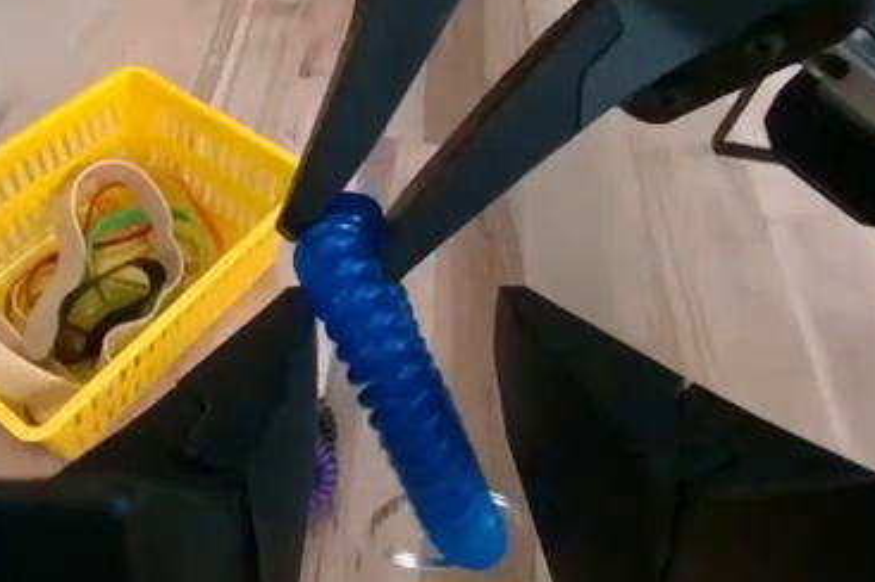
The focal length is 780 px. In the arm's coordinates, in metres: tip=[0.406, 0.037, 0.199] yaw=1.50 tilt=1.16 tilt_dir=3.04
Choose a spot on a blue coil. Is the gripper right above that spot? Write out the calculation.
Blue coil: at (361, 301)
Where the gripper would land: (421, 313)
Gap right in the picture ≈ -0.010 m
Gap up in the picture ≈ -0.007 m
Picture right, in the arm's axes = (cos(yaw), sin(yaw)) = (cos(1.50), sin(1.50)) = (0.071, 0.997)
Picture up, in the arm's axes = (-sin(yaw), cos(yaw)) = (-0.997, 0.071)
Move = gap right · picture right + gap up · picture up = -0.010 · (0.071, 0.997) + (-0.007) · (-0.997, 0.071) = (0.006, -0.010) m
New position = tip + move = (0.406, 0.037) + (0.006, -0.010) = (0.412, 0.027) m
Length of the move = √(0.006² + (-0.010)²) = 0.012 m
Lined up (within 0.02 m)? 0.012 < 0.02, so yes
